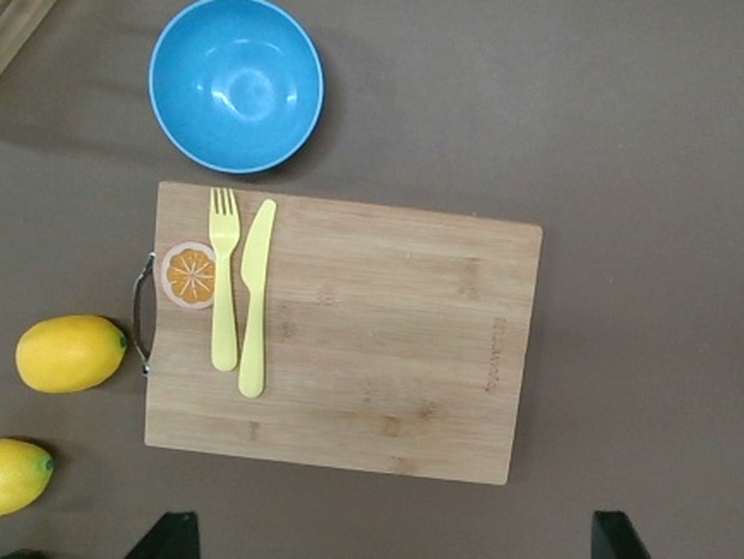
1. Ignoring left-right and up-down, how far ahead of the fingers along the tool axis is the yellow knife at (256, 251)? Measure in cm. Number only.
40.6
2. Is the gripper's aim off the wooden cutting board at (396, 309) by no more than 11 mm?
no
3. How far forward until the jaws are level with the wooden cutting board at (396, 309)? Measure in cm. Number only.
41.3
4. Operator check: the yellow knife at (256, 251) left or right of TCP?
left
